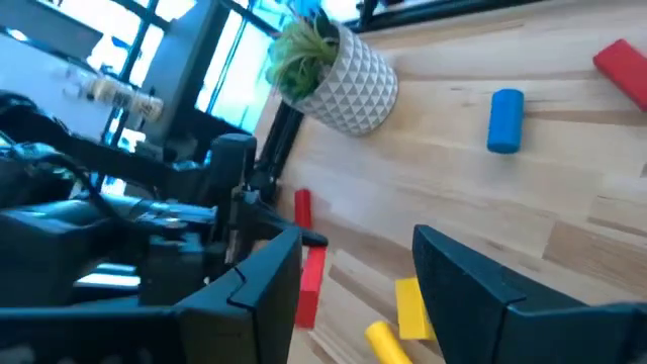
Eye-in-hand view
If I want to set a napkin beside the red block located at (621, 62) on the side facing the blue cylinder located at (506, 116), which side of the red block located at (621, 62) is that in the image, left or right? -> left
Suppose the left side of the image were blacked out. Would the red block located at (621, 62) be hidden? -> no
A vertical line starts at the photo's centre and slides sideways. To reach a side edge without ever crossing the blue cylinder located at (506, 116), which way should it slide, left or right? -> left
